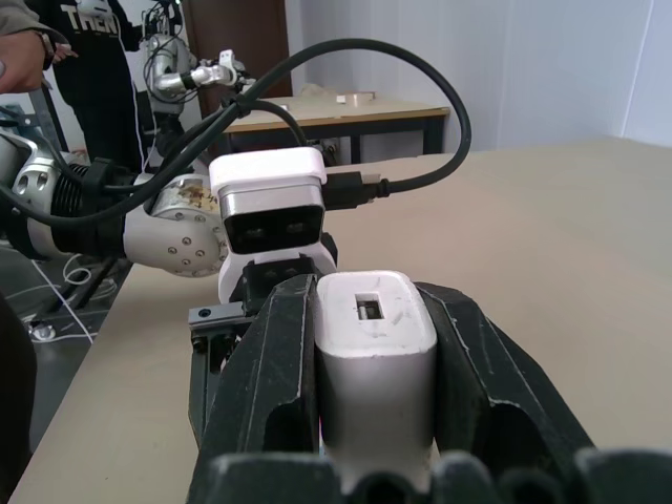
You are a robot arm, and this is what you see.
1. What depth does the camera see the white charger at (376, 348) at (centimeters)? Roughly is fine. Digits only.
7
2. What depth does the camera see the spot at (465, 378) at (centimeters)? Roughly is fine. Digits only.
6
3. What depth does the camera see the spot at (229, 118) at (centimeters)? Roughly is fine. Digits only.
19
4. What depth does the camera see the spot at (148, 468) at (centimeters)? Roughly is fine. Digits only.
20
